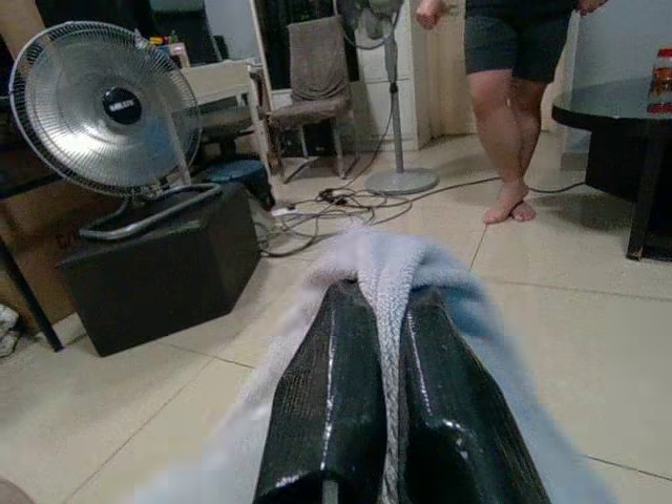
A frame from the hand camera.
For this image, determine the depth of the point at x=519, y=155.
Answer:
about 1.435 metres
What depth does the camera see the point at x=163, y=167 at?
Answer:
about 1.163 metres
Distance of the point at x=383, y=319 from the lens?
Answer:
about 0.076 metres
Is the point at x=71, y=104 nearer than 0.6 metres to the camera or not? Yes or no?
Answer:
no
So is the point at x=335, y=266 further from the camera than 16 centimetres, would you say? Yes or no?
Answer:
no
